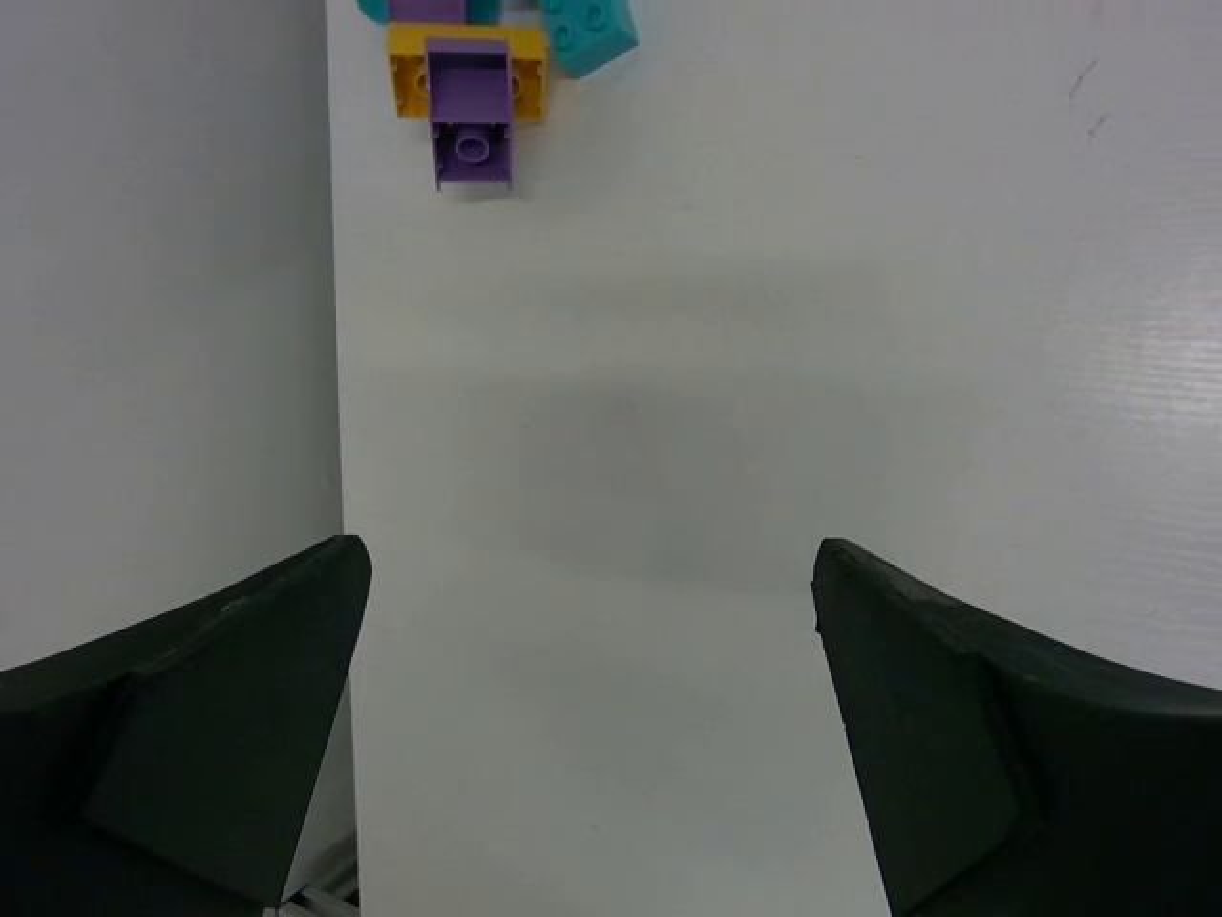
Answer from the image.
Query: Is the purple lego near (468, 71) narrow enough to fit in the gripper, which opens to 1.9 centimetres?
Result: no
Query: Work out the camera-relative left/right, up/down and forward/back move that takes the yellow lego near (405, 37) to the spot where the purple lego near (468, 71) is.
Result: right by 2.9 centimetres, down by 2.2 centimetres and back by 1.5 centimetres
